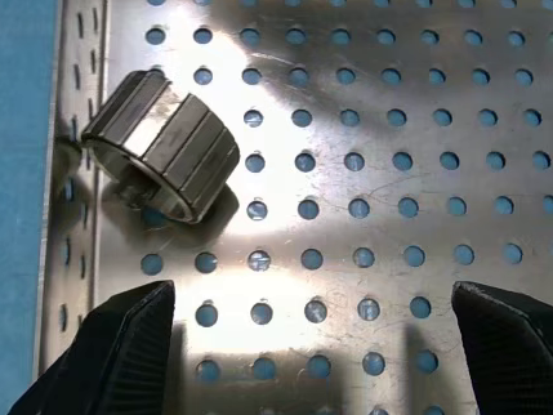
Hey, how wide's the shiny round metal roller @ (168, 152)?
About 1.3 inches, judging by the image.

